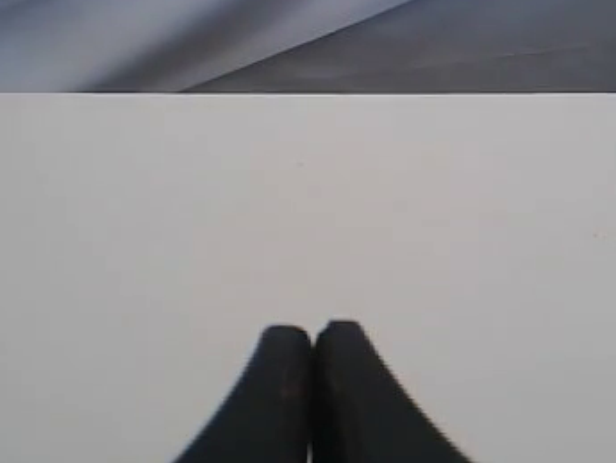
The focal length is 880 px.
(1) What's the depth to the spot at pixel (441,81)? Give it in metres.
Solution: approximately 1.193 metres
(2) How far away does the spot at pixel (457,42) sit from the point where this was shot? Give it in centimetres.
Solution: approximately 116.5 centimetres
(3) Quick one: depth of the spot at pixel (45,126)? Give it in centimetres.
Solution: approximately 67.3 centimetres
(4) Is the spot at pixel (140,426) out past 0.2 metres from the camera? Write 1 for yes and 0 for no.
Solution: 1
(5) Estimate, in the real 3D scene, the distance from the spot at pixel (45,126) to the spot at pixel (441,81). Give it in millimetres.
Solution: approximately 659 millimetres
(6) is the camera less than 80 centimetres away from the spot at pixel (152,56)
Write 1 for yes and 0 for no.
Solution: 0
